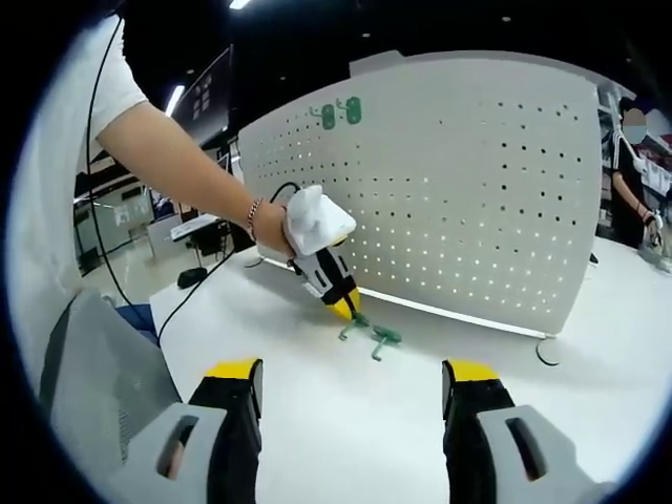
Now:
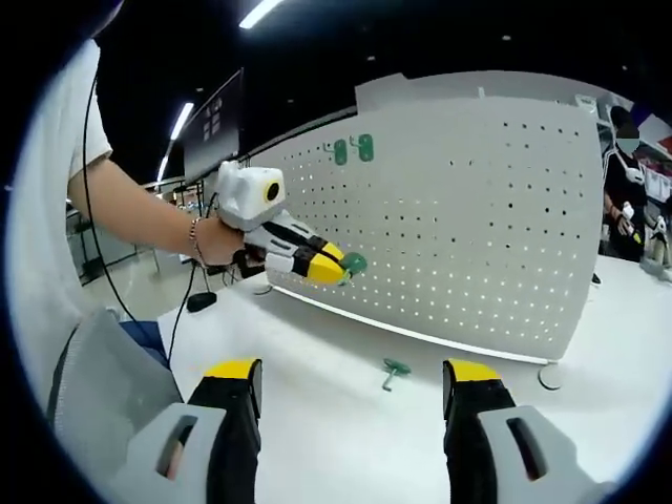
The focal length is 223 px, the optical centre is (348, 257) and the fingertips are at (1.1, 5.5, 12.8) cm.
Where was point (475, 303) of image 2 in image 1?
[468, 269]
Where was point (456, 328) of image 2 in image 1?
[449, 295]
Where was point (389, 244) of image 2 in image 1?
[378, 207]
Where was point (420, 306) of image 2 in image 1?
[411, 271]
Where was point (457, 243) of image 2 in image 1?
[449, 205]
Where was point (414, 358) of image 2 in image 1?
[405, 326]
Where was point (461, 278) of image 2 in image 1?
[454, 242]
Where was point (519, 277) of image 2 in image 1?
[515, 243]
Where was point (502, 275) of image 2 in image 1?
[497, 240]
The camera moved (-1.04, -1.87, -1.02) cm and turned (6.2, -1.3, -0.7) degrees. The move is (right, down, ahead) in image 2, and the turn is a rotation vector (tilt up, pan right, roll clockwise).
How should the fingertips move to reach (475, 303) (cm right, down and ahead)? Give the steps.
In image 1: (468, 269)
Lens distortion: too large to triangulate
Estimated depth ≈ 28.1 cm
Right of the camera ≈ 18.4 cm
Down from the camera ≈ 6.7 cm
Offset = (right, down, depth) − fingertips = (18.4, 6.7, 28.1) − (1.1, 5.5, 12.8) = (17.3, 1.2, 15.3) cm
Would closing now pinch that exact spot? no
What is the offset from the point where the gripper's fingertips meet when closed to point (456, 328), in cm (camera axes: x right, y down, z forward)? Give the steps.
In image 1: (449, 295)
Lens distortion: too large to triangulate
Estimated depth ≈ 30.9 cm
Right of the camera ≈ 17.0 cm
Down from the camera ≈ 11.1 cm
Offset = (right, down, depth) − fingertips = (17.0, 11.1, 30.9) − (1.1, 5.5, 12.8) = (15.9, 5.6, 18.1) cm
Would closing now pinch that exact spot? no
